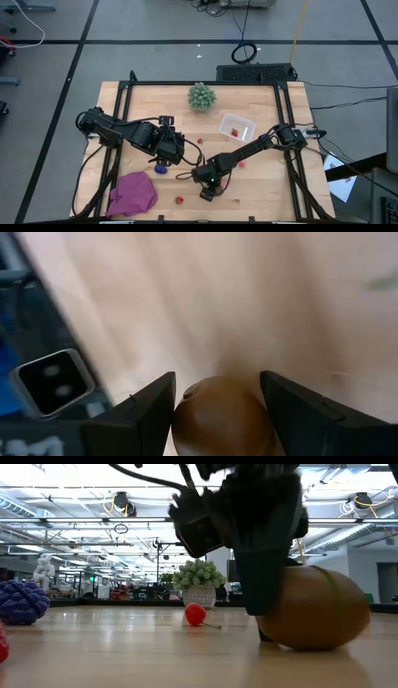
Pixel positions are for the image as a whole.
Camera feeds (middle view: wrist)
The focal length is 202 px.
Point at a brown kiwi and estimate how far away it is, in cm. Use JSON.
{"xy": [221, 418], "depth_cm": 8.0}
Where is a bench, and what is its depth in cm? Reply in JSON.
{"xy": [249, 300], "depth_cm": 9.3}
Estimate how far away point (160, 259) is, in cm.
10.3
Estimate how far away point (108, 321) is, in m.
0.14
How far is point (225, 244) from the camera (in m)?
0.09
